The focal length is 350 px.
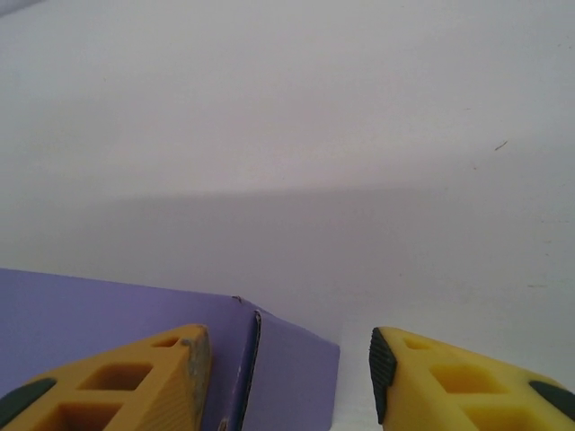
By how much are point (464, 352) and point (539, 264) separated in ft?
0.396

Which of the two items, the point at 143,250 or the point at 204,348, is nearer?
the point at 204,348

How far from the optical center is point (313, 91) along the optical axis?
252 mm

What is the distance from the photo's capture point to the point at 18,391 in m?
0.062

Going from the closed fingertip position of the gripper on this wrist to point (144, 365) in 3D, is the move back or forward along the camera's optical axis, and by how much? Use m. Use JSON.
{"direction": "back", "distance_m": 0.021}

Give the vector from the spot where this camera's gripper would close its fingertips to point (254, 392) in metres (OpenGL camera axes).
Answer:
(-0.011, -0.015, -0.005)

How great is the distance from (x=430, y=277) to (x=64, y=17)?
51.5 centimetres

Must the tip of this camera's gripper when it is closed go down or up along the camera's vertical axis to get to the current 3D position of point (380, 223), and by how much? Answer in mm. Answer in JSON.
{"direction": "up", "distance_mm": 31}

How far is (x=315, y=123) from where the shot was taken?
0.240m

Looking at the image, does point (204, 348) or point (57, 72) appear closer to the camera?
point (204, 348)

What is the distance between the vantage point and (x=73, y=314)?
127 mm

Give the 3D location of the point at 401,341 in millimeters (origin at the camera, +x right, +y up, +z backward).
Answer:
(26, -29, -81)

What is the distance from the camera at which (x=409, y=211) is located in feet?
0.644

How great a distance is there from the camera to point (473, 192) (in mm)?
188

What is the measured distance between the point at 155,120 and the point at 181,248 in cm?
12.5

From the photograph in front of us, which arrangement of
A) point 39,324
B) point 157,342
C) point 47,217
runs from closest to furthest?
point 157,342 < point 39,324 < point 47,217

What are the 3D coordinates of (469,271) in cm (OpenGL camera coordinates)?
(9.0, -2.8, -17.5)

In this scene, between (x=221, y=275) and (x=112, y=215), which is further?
(x=112, y=215)

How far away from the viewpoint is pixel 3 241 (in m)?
0.311

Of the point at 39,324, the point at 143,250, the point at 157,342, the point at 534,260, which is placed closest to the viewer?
the point at 157,342

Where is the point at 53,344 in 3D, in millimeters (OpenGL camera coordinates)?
(-84, -46, -124)

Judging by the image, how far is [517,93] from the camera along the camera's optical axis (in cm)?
19.9

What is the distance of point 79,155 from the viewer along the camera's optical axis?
31.8 centimetres

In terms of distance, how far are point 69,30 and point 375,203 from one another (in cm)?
43.4

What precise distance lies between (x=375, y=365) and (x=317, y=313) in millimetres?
102

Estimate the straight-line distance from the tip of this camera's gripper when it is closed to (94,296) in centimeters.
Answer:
7.9

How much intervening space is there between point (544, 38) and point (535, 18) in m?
0.017
